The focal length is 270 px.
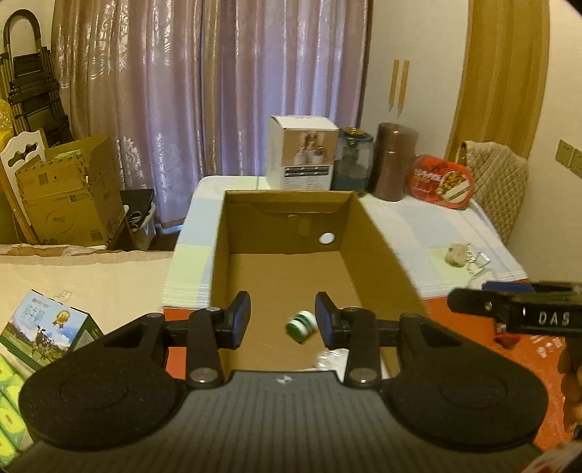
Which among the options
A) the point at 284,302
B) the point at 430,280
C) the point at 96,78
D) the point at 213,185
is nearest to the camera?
the point at 284,302

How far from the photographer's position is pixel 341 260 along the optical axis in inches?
19.22

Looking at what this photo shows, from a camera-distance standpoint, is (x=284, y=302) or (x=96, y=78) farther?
(x=96, y=78)

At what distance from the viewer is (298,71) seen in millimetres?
1273

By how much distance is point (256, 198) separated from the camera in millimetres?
422

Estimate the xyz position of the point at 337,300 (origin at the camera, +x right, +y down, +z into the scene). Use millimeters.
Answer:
(83, 110, 411)

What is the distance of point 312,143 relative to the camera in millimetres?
572

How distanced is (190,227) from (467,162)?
81.3 centimetres

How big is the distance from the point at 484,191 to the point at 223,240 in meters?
0.879

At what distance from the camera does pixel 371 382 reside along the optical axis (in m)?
0.057

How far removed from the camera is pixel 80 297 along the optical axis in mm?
663

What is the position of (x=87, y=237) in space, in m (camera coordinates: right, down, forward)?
(-0.801, 0.025, 0.891)

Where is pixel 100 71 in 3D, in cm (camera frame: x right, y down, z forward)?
(-104.9, -91.1, 108.3)

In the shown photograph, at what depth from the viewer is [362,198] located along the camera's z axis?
2.251 ft

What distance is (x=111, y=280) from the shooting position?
73.9 centimetres

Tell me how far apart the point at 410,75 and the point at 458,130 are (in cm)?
35.8

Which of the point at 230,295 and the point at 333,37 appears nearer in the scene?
the point at 230,295

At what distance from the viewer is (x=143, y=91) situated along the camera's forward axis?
1.222 meters

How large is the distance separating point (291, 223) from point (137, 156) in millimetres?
1422

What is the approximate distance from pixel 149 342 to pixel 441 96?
0.996 metres

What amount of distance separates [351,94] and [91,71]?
1.533 meters

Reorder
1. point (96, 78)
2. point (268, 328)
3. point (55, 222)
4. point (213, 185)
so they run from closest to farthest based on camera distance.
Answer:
point (268, 328)
point (213, 185)
point (55, 222)
point (96, 78)

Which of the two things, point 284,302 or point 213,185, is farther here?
point 213,185
